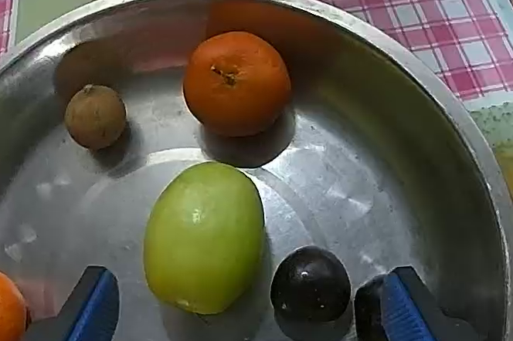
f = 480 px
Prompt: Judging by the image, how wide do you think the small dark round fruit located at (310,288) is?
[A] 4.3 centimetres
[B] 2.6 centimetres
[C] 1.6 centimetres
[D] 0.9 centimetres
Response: [B]

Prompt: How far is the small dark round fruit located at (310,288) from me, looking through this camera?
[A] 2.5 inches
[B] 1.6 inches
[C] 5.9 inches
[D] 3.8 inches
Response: [C]

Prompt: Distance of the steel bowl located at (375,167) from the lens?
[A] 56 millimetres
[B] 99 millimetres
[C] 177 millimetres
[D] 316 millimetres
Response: [C]

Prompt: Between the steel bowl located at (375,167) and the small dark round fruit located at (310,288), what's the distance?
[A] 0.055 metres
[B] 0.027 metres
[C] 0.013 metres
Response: [A]

